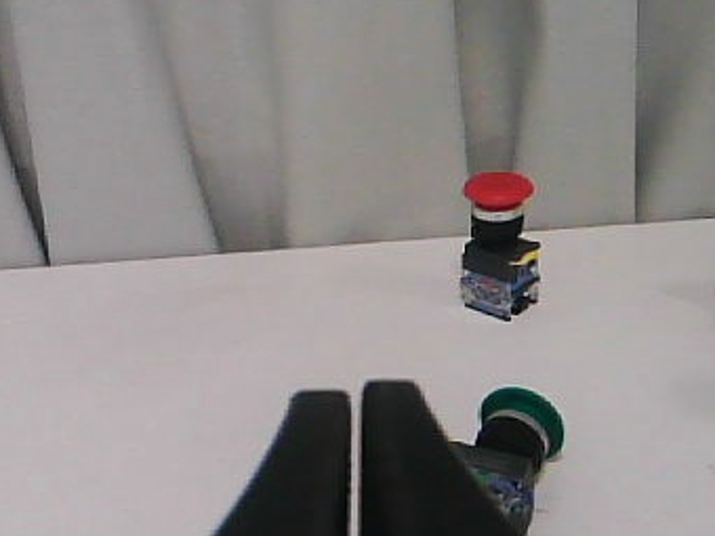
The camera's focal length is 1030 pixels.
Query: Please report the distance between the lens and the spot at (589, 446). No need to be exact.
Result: Estimated at 0.47 meters.
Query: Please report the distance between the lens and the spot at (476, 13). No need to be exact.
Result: Estimated at 0.62 meters.
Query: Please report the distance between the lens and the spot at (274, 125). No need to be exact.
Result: Estimated at 0.65 meters.
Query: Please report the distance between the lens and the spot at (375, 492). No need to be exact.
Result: Estimated at 0.10 meters.
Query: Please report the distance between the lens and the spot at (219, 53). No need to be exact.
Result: Estimated at 0.64 meters.
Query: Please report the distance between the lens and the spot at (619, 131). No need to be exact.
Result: Estimated at 0.64 meters.
